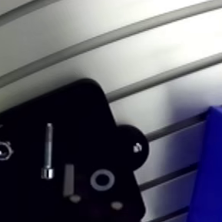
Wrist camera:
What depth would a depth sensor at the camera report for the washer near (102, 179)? ~277 mm
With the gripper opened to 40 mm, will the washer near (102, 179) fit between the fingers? yes
